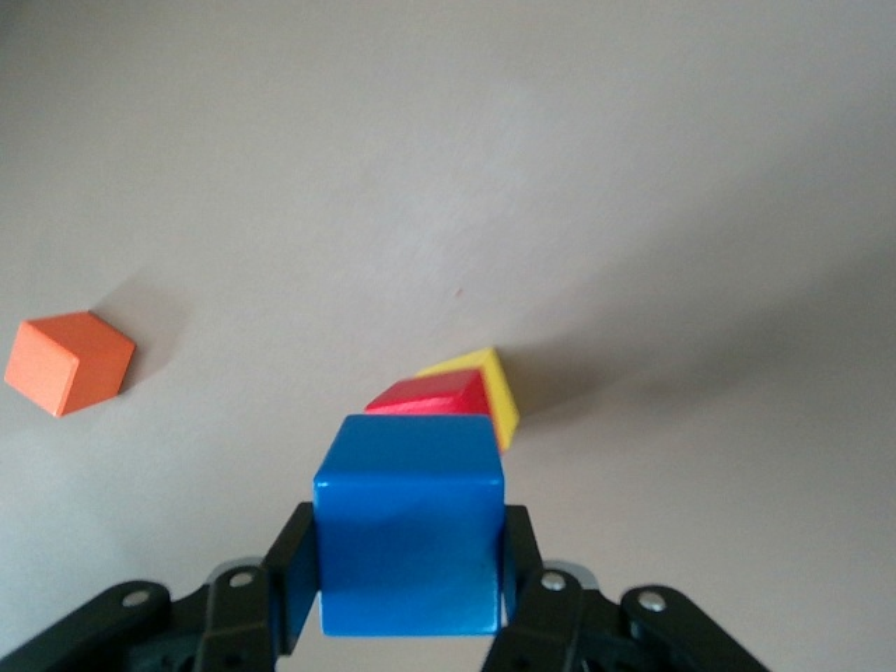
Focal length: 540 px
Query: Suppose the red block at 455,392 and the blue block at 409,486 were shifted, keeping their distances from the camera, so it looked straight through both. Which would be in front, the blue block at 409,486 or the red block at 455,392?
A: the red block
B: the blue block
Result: B
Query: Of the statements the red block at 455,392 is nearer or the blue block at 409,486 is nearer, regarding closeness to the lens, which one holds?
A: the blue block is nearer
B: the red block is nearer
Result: A
